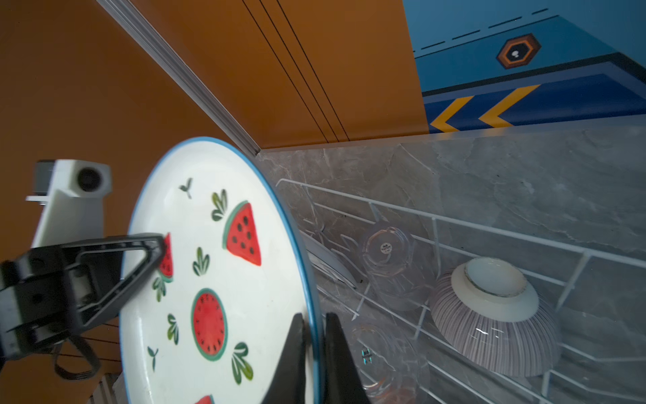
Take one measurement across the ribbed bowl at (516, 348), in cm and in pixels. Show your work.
True size ≈ 8.8 cm
Opposite edges: (461, 353), (533, 289)
Size in the image = √((533 - 461)² + (353 - 289)²) = 96 px
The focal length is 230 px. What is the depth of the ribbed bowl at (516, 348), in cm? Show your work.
Depth = focal length · true size / size in the image = 230 · 8.8 / 96 = 21.1 cm
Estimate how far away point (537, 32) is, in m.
0.300
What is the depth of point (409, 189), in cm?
42.1
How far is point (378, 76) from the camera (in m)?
0.443
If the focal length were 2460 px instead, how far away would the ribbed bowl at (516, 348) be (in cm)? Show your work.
Depth = focal length · true size / size in the image = 2460 · 8.8 / 96 = 225.5 cm
